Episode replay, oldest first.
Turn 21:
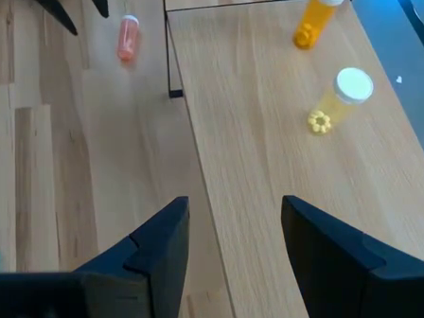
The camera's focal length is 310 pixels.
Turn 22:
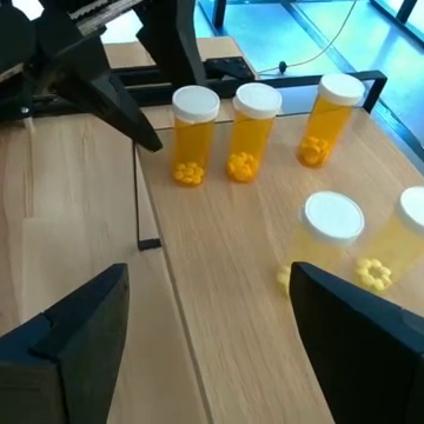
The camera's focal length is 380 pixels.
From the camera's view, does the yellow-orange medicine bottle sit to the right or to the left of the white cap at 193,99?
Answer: right
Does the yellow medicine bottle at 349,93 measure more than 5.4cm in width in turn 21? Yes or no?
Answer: No
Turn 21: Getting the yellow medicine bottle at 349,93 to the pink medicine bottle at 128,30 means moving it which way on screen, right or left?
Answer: left
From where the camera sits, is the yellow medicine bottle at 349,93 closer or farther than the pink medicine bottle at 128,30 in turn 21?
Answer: closer
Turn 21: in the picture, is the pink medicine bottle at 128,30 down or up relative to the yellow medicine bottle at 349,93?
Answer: up
